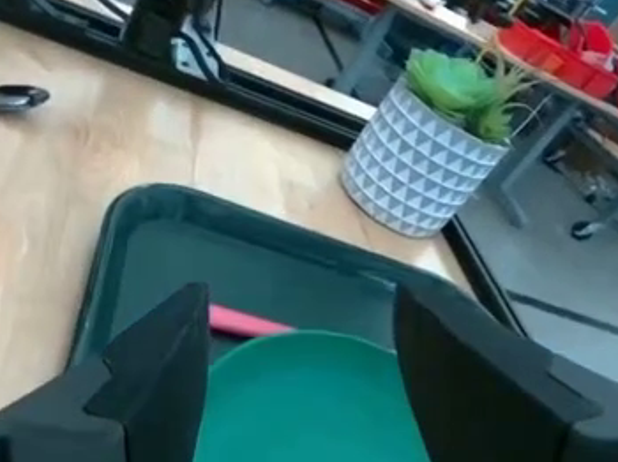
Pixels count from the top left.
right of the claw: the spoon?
No
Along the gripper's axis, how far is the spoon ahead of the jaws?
About 36.3 centimeters along the axis.
